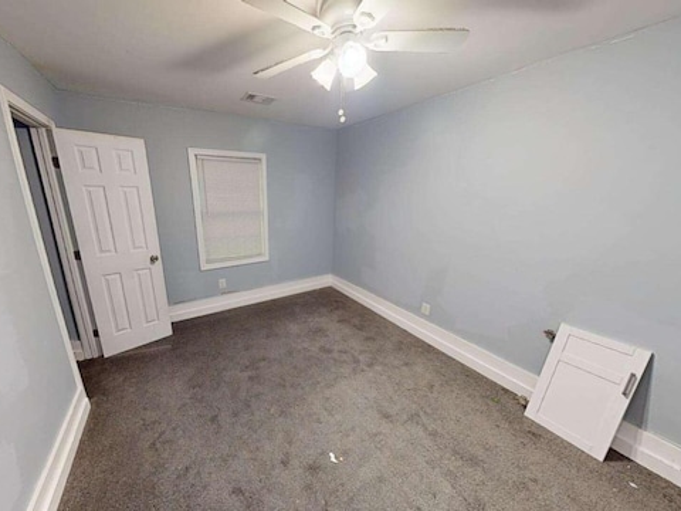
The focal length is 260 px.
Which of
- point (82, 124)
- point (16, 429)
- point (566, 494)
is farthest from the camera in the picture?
point (82, 124)

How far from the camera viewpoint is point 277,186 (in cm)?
328

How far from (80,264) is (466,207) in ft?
11.1

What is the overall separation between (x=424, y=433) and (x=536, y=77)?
97.3 inches

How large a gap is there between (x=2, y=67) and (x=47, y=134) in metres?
0.61

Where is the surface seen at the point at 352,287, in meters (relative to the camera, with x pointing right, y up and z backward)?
(0.07, -0.46, -3.76)

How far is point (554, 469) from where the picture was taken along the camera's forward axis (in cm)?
173

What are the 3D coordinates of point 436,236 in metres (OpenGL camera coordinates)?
(0.85, 0.18, -2.72)

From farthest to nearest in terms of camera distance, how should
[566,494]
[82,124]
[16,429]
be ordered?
1. [82,124]
2. [566,494]
3. [16,429]

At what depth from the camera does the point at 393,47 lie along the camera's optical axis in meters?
1.25

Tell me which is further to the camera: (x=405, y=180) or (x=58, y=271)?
(x=405, y=180)

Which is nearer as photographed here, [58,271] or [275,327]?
[58,271]

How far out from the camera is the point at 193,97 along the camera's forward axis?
217 centimetres

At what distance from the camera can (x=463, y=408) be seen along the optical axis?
2081 millimetres

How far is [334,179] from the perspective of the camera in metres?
3.79

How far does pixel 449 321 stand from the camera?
2.71 m

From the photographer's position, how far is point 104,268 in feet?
6.43

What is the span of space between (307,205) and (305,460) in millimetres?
2871

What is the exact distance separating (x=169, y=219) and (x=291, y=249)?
1593 mm

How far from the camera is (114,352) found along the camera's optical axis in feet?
6.84

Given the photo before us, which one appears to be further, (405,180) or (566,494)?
(405,180)

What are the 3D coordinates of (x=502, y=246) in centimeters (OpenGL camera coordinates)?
(120, 7, -231)

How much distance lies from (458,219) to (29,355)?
3.11 metres
